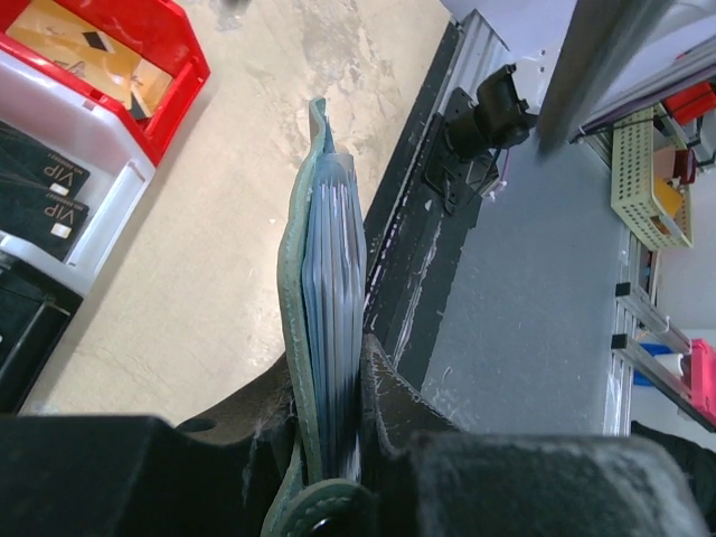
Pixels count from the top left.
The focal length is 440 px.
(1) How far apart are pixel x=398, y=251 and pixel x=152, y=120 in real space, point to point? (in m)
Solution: Estimated: 0.305 m.
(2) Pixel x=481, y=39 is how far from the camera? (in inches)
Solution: 30.0 in or so.
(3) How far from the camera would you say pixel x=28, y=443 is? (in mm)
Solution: It's roughly 32 mm from the lens.
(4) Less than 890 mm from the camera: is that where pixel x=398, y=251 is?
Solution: Yes.
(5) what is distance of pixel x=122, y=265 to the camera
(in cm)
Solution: The depth is 36.7 cm.
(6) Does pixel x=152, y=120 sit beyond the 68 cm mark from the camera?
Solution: No.
